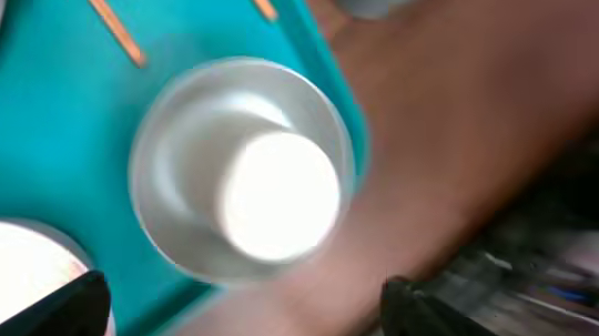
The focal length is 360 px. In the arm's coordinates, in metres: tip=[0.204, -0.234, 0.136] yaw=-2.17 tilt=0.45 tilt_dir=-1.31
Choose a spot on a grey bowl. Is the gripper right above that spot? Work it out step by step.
Grey bowl: pixel (180, 162)
Going straight down, the gripper lands at: (184, 198)
Error right in the image ≈ -0.001 m
Error up in the image ≈ 0.020 m
Image right, in the arm's axes = (cos(yaw), sin(yaw)) = (cos(-2.17), sin(-2.17)) = (-0.564, -0.826)
Image up, in the arm's axes = (-sin(yaw), cos(yaw)) = (0.826, -0.564)
Move = error right × image right + error up × image up = -0.001 × (-0.564, -0.826) + 0.020 × (0.826, -0.564) = (0.017, -0.010) m
Goal = tip + move = (0.204, -0.234) + (0.017, -0.010) = (0.221, -0.244) m
Length of the move = √(0.017² + (-0.010)²) = 0.01972 m
Lined up (within 0.02 m)? 0.01972 < 0.02, so yes
